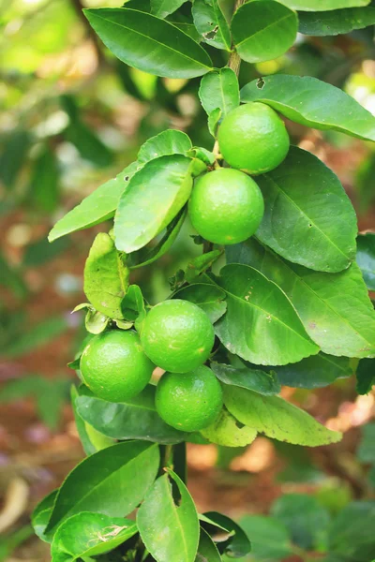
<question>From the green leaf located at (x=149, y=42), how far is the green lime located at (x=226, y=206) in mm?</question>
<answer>~127 mm</answer>
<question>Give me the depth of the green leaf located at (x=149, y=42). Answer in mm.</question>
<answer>~530 mm</answer>
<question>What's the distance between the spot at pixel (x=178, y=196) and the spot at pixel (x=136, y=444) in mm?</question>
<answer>~174 mm</answer>
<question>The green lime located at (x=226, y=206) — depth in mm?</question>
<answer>~468 mm</answer>
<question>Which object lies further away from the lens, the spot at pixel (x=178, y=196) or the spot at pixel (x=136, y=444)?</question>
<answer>the spot at pixel (x=136, y=444)</answer>
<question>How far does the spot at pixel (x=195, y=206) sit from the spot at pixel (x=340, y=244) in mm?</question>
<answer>~88 mm</answer>
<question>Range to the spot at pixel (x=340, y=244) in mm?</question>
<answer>~506 mm</answer>
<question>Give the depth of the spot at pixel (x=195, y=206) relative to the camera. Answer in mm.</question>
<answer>~481 mm</answer>
